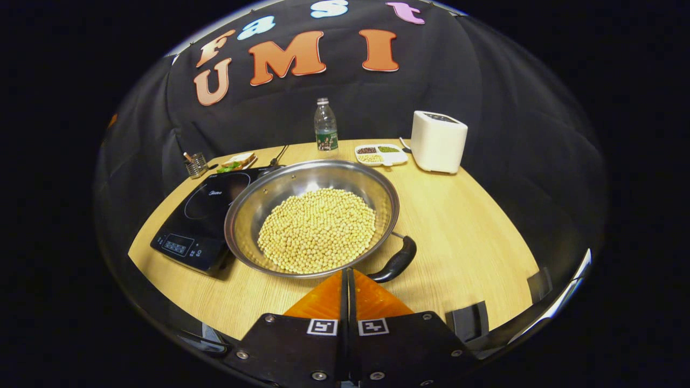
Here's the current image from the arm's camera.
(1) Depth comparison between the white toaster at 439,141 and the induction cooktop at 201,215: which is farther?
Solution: white toaster
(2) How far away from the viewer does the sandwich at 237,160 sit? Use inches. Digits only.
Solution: 19.2
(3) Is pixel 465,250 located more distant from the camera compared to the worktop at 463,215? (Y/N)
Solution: N.
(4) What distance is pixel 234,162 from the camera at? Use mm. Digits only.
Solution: 479
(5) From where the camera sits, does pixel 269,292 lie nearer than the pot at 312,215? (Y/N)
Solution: Y.
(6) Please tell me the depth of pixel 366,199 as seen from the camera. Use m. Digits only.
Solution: 0.284
